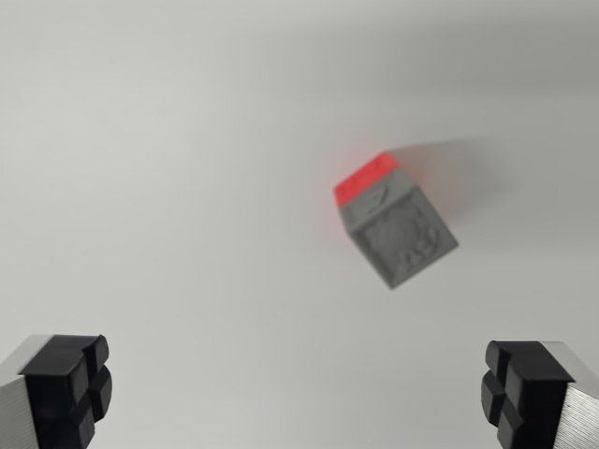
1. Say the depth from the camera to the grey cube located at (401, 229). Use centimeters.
31.1 cm from the camera.
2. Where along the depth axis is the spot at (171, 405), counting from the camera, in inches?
Its depth is about 18.7 in.
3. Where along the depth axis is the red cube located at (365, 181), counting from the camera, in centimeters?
36.6 cm, roughly.
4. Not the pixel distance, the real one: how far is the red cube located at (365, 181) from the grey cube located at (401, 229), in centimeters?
They're about 6.9 cm apart.
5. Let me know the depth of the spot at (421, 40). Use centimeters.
Maybe 36.8 cm.
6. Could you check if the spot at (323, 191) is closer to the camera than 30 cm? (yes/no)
No
